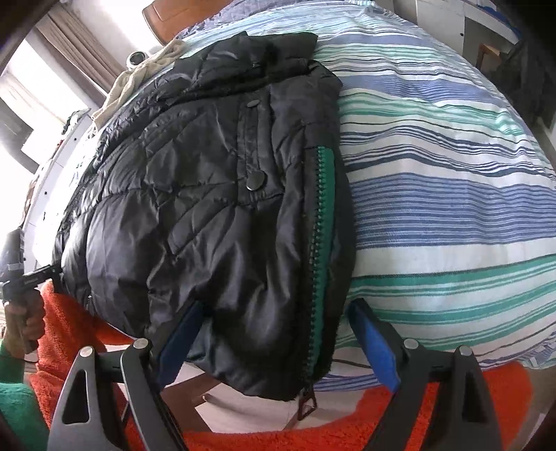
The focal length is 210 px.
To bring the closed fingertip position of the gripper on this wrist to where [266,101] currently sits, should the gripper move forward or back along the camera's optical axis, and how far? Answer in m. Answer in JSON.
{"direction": "forward", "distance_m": 0.040}

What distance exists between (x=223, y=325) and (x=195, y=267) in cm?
4.0

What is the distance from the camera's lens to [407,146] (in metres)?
0.135

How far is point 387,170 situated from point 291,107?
0.089m

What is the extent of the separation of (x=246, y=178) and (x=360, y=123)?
125mm

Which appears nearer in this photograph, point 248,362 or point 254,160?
point 248,362

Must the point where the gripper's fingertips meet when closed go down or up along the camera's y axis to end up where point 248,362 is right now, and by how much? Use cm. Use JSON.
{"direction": "down", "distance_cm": 2.5}

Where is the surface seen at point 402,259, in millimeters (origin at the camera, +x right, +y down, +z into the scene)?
(72, 11, 104)

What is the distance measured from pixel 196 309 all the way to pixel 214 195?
78 millimetres

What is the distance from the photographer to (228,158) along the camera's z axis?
5.98 inches

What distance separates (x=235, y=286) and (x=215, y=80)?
254mm

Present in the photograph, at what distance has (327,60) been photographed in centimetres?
23.9

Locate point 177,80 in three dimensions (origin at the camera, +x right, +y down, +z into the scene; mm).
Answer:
(-145, -238, 228)

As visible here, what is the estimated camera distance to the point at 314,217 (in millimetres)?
108

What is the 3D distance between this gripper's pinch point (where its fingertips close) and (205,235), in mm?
59

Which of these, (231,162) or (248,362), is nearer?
(248,362)

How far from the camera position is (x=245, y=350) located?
9.7cm

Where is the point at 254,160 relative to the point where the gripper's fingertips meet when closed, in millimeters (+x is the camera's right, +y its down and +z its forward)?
(-16, -93, 16)

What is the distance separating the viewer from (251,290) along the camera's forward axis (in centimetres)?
10.9

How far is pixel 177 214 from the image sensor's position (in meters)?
0.141

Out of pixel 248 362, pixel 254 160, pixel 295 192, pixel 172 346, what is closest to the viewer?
pixel 172 346

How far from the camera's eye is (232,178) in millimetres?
144

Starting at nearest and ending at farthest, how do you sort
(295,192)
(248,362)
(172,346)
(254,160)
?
(172,346), (248,362), (295,192), (254,160)

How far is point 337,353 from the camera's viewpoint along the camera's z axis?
4.41 inches

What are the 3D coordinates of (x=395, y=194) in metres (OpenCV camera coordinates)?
(0.079, -0.030, 0.121)

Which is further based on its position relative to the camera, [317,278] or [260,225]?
[260,225]

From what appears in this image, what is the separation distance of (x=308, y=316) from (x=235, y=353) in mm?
42
